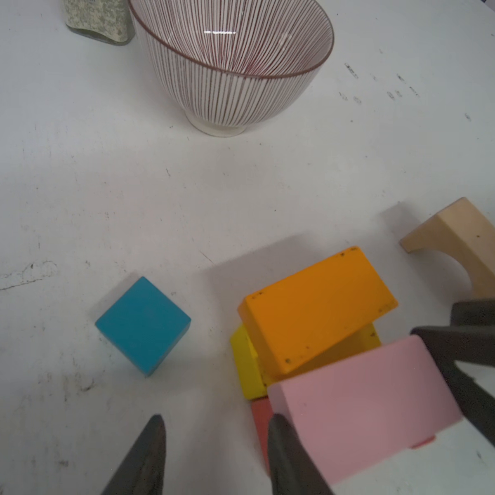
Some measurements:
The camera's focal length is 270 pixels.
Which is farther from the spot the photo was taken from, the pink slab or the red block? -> red block
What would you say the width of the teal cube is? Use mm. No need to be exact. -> 31
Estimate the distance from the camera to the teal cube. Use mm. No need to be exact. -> 120
